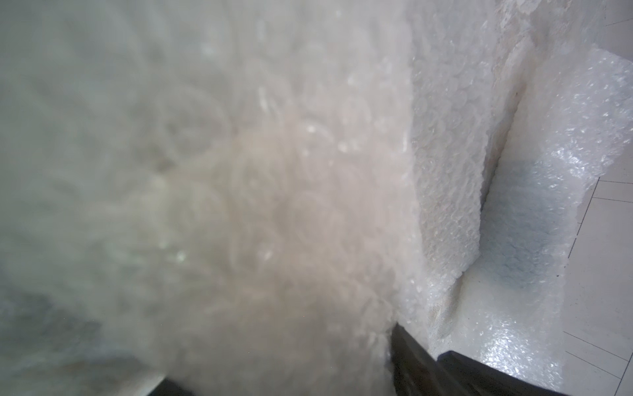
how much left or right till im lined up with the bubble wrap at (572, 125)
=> 8.7 inches right
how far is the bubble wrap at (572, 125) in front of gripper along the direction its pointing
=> 5.2 inches
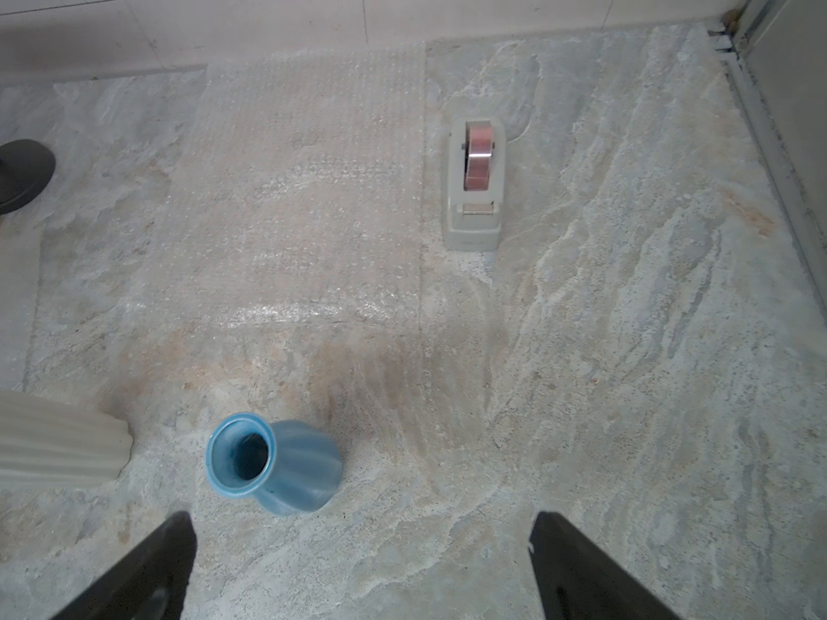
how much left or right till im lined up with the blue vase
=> 1.9 inches left
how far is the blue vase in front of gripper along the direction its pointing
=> 2.9 inches
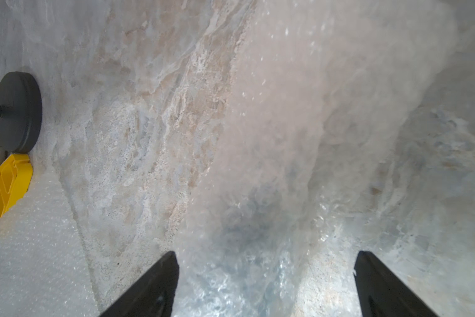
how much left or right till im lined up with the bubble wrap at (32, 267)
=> 14.0 inches left
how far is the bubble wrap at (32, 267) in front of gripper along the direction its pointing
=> 5.3 inches
